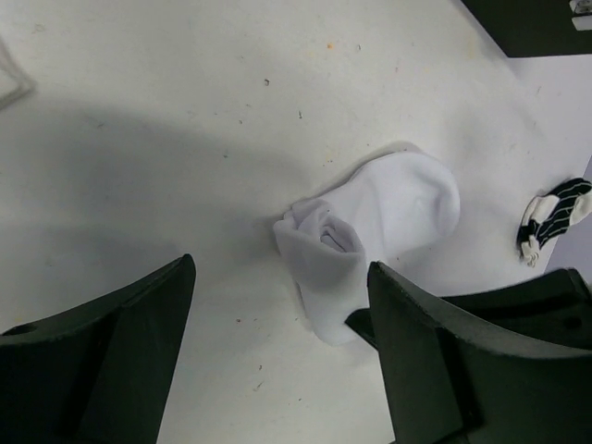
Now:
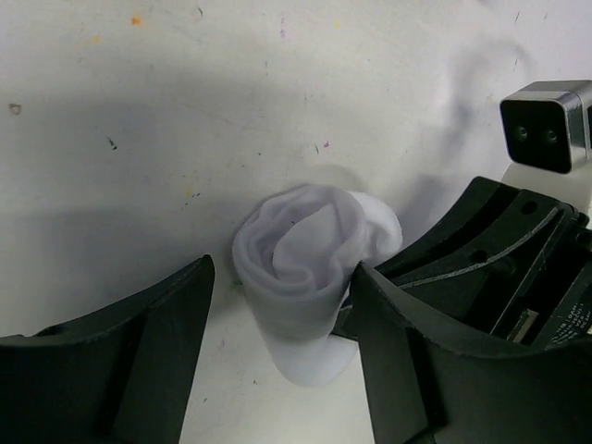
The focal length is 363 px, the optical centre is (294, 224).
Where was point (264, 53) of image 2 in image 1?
[384, 79]
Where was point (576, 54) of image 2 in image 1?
[579, 128]
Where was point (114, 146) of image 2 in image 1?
[300, 116]
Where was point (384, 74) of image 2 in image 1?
[447, 110]
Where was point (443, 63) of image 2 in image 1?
[484, 112]
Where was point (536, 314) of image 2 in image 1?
moved
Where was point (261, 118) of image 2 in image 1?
[374, 121]
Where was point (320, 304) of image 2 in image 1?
moved
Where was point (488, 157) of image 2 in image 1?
[506, 194]
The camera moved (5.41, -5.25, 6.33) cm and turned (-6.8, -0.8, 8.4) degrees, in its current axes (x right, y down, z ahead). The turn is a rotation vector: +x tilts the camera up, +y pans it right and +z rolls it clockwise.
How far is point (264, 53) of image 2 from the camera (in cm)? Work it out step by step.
Match in image 1: (384, 79)
Lens distortion: small
Corrected for the turn = (384, 79) rotated by (6.8, 0.8, -8.4) degrees = (368, 13)
Shift in x = 368 - 264 = 104 px
Pixels from centre = 368 - 294 = 74 px
Depth = (focal length * move right - pixels from centre * move ahead) / shift = (363 * 5.41 - 74 * 6.33) / 104 = (1963.83 - 468.42) / 104 = 1495.41 / 104 = 14.4 cm
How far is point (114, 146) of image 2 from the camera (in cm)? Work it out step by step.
Match in image 1: (300, 116)
Lens distortion: small
Corrected for the turn = (300, 116) rotated by (6.8, 0.8, -8.4) degrees = (286, 67)
Shift in x = 286 - 114 = 172 px
Pixels from centre = 286 - 294 = -8 px
Depth = (focal length * move right - pixels from centre * move ahead) / shift = (363 * 5.41 - (-8) * 6.33) / 172 = (1963.83 - (-50.64)) / 172 = 2014.47 / 172 = 11.7 cm
